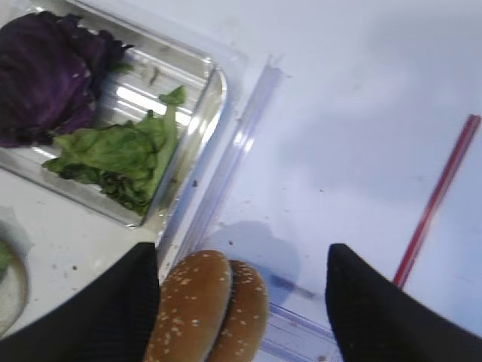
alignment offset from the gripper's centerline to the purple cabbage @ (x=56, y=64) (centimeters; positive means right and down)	(-13.8, -4.6)
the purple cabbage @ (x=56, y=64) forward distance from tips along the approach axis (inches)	7.4
